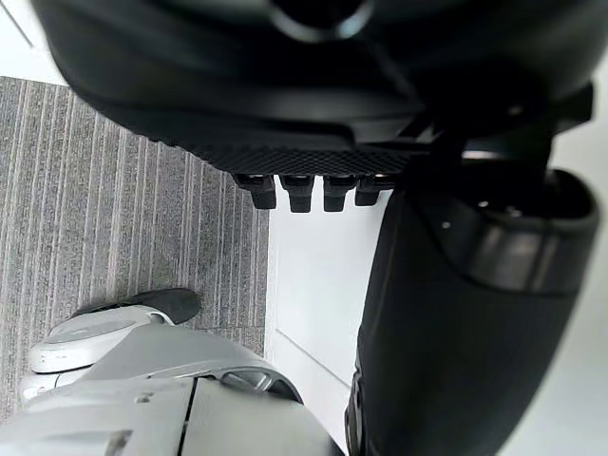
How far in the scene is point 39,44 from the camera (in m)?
0.42

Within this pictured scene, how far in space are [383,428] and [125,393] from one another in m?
0.09

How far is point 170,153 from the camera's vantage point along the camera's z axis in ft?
1.80

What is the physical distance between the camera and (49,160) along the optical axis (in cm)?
48.3

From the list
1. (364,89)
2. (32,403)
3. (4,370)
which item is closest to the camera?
(364,89)

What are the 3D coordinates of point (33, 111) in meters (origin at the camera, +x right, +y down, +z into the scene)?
(-0.483, -0.222, 0.477)

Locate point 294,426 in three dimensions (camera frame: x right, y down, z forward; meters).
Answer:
(-0.007, 0.058, 0.091)

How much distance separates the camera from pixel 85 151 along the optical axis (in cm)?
50.2

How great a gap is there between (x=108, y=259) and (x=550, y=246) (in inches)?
24.29

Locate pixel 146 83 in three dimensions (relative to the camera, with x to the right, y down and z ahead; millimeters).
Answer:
(-24, -23, 40)

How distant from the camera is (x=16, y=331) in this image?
1.516 feet

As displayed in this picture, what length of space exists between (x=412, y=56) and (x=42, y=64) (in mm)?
675

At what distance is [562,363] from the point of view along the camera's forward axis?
10.0cm

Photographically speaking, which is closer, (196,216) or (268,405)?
(268,405)

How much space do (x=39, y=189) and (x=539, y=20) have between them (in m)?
0.67

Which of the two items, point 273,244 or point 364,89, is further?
point 273,244

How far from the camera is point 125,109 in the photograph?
1.81 inches

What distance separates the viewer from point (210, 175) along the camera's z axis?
1.882 feet

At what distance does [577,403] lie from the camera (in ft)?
0.31

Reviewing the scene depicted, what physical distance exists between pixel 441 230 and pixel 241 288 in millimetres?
571

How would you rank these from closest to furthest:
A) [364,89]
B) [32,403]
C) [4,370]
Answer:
[364,89], [32,403], [4,370]

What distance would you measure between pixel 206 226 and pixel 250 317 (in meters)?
0.20

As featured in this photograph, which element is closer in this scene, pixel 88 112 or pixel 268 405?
pixel 268 405
